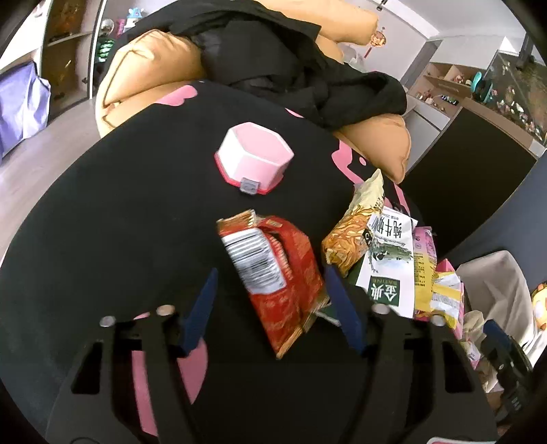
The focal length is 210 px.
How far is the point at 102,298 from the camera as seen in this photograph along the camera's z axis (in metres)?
0.08

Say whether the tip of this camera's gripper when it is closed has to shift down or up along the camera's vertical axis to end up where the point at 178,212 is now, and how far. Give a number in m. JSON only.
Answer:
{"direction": "up", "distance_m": 0.039}

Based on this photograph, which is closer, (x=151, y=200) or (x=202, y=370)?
(x=202, y=370)

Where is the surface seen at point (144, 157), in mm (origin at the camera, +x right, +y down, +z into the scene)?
(-108, -52, 150)

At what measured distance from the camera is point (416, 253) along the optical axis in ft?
0.60

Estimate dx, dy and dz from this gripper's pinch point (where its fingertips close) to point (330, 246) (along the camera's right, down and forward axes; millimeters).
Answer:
(42, -15, 16)

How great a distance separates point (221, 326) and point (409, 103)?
306.6cm

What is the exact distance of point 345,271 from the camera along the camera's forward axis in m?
0.15

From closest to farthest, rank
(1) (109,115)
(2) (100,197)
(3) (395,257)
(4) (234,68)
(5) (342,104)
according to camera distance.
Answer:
(2) (100,197), (3) (395,257), (1) (109,115), (4) (234,68), (5) (342,104)

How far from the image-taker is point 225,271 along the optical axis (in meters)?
0.13

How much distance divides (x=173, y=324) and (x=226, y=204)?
0.355 feet

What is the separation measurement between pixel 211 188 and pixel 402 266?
6.75 inches

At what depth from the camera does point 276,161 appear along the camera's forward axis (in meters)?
0.17

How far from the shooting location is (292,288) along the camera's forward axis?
108mm

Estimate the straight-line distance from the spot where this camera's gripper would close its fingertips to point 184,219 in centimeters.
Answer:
7.0

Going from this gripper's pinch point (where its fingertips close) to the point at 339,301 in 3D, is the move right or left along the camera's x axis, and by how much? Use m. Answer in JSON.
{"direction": "right", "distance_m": 0.033}

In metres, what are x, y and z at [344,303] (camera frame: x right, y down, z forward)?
(0.033, 0.039, 0.086)

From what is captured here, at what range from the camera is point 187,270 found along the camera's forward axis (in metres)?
0.12

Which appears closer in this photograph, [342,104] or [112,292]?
[112,292]

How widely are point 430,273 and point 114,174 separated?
0.988ft

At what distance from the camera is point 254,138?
0.582 feet

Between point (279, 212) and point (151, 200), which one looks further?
point (279, 212)

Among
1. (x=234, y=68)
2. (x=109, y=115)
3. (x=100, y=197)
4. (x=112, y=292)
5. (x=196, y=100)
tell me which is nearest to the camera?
(x=112, y=292)

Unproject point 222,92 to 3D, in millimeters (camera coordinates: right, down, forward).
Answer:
(-77, -198, 283)

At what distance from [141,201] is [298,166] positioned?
0.592 ft

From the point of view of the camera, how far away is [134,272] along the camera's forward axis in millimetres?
101

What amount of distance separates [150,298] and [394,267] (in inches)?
6.91
